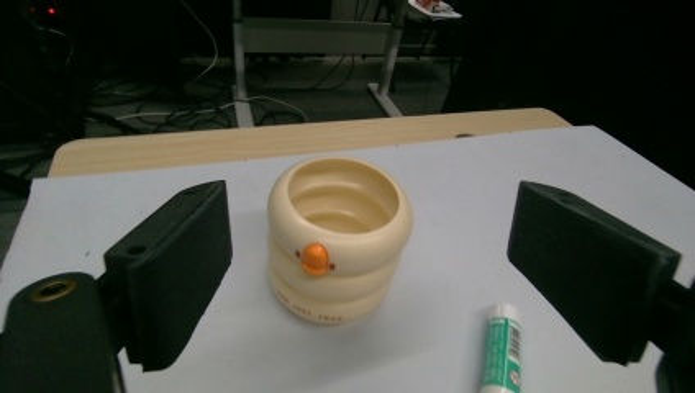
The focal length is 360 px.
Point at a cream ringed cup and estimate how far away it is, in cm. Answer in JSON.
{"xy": [340, 238], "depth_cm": 21.7}
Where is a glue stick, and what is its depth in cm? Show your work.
Pixel: (502, 347)
Edge pixels: (486, 348), (520, 348)
Apparent span = 520 - 486 = 34 px
Real span ≈ 2.4 cm
Distance from the camera = focal length * real span / apparent span = 360 * 2.4 / 34 = 25.4 cm
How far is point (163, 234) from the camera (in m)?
0.07
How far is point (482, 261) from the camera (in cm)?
35.2
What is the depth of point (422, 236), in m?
0.36
